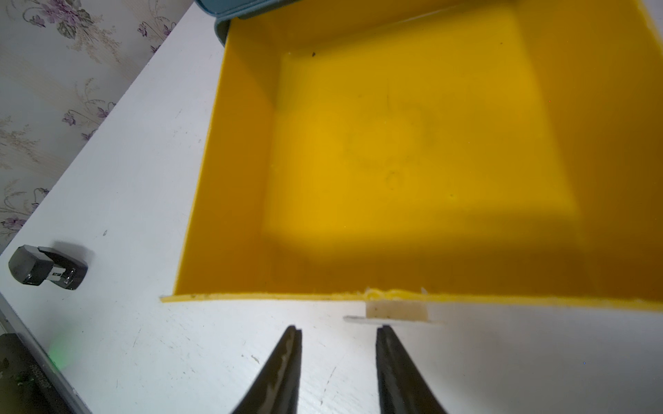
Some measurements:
(1) Of the point at (x=194, y=56) and the yellow drawer seen at (x=413, y=161), which is a longer way from the camera?
Solution: Between the point at (x=194, y=56) and the yellow drawer seen at (x=413, y=161), the greater distance from the camera belongs to the point at (x=194, y=56).
(2) Tell me if the point at (x=375, y=148) is beyond 20 centimeters from the camera.
Solution: No
(3) What depth does the camera see the point at (x=395, y=222) at?
Solution: The scene depth at the point at (x=395, y=222) is 13.2 centimeters.
